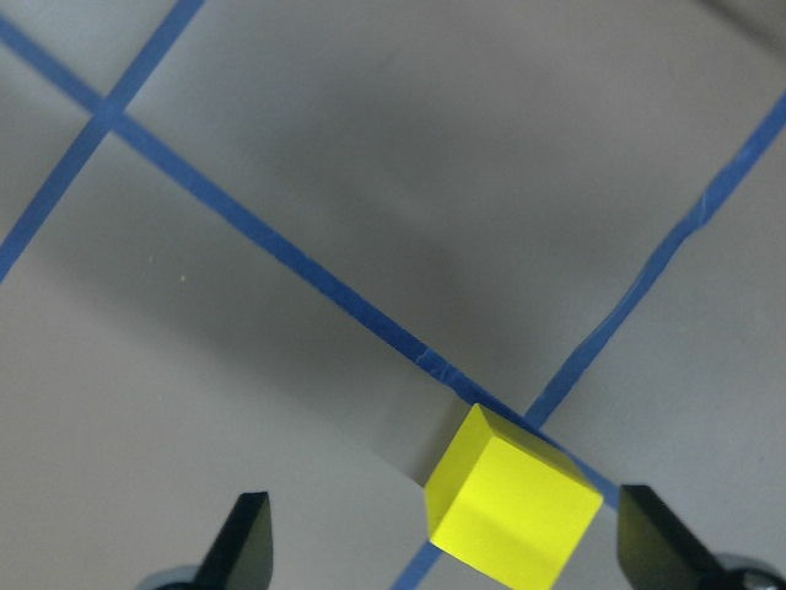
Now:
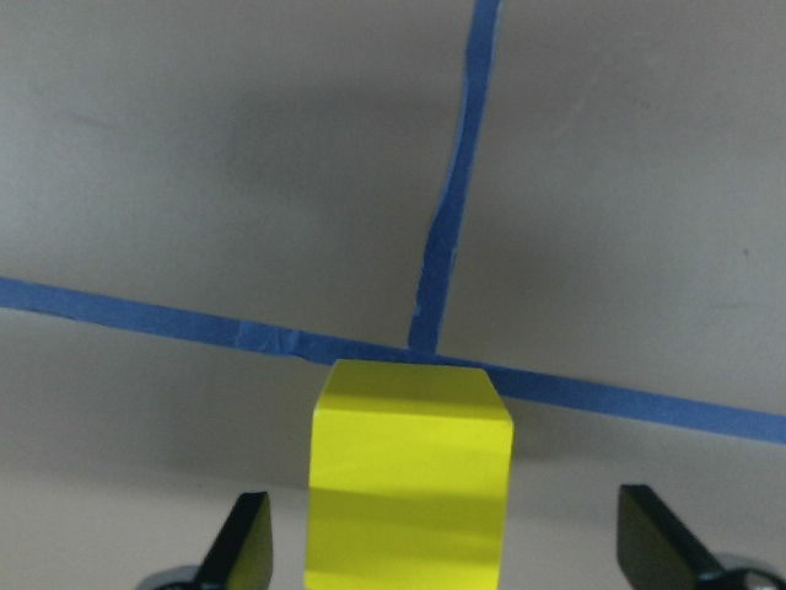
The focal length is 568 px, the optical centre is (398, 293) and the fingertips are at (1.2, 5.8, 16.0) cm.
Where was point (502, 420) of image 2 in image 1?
[597, 494]
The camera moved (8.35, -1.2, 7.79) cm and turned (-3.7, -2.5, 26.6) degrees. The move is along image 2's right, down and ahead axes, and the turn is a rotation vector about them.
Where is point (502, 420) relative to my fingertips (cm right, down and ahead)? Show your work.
Same point in image 1: (597, 494)
Lens distortion: small
Corrected for the turn = (597, 494) rotated by (3.7, 2.5, -26.6) degrees = (683, 343)
Parallax in x = 683 - 502 = 181 px
Pixels from centre = 683 - 398 = 285 px
Depth = (focal length · move right - pixels from centre · move ahead) / parallax = (568 · 8.35 - 285 · 7.79) / 181 = (4742.8 - 2220.15) / 181 = 2522.65 / 181 = 13.9 cm
Right of the camera = (x - centre x) · depth / focal length = (502 - 398) · 13.9 / 568 = 2.5 cm
Down from the camera = (y - centre y) · depth / focal length = (420 - 293) · 13.9 / 568 = 3.1 cm
Offset = (right, down, depth) - fingertips = (2.5, 3.1, 13.9) - (1.2, 5.8, 16.0) = (1.3, -2.7, -2.1) cm
Between the fingers? no
